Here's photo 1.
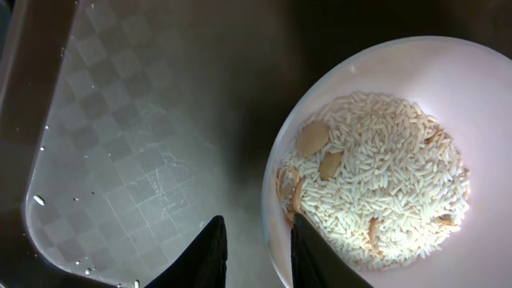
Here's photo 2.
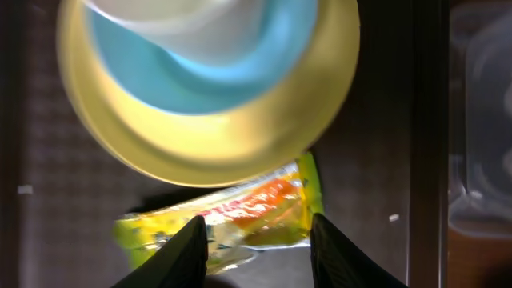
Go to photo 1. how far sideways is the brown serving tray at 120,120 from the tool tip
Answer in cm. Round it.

7cm to the left.

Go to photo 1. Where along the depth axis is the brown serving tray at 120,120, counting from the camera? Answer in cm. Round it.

Approx. 13cm.

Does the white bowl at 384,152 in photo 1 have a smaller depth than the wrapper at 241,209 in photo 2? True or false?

True.

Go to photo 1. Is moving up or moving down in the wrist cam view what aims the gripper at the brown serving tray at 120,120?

Up.

